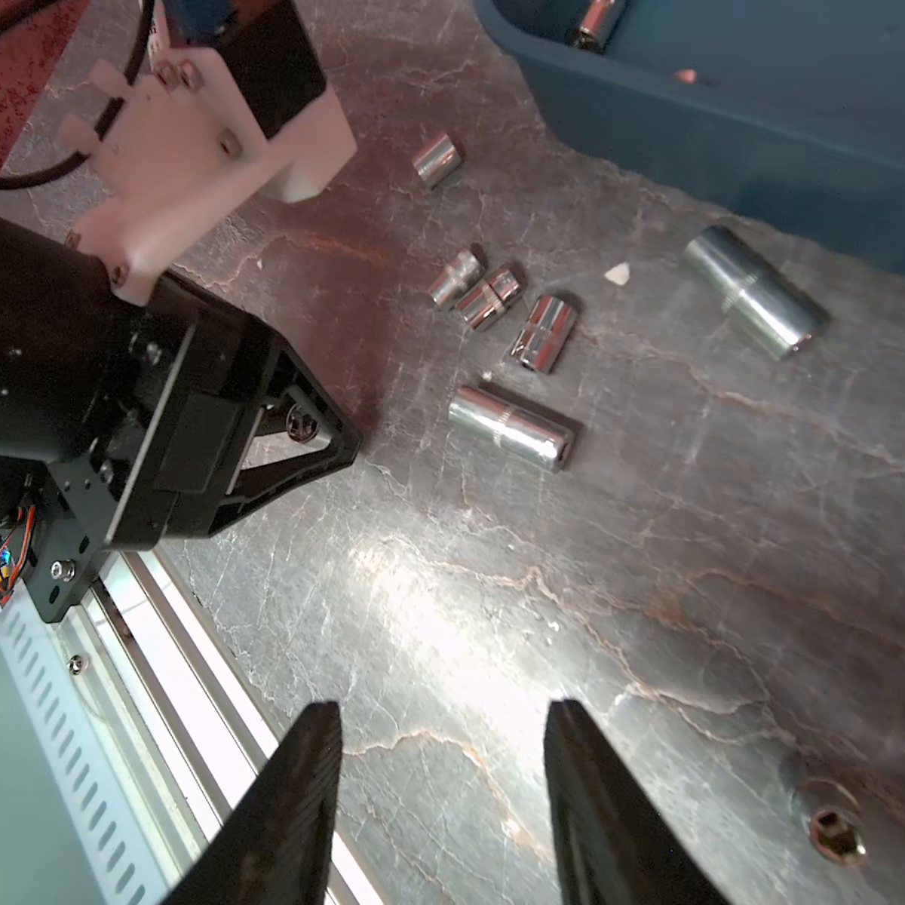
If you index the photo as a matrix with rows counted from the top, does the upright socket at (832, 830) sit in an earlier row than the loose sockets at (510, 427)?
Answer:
no
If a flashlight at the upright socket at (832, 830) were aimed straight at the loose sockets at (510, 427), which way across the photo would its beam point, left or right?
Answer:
left
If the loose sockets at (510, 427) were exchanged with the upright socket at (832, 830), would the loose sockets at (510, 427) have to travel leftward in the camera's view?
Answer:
no
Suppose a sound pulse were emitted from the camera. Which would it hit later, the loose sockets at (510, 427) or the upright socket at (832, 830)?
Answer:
the loose sockets
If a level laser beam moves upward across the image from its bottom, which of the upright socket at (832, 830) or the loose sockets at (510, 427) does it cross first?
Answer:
the upright socket
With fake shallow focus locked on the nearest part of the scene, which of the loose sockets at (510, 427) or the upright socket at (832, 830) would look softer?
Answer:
the loose sockets
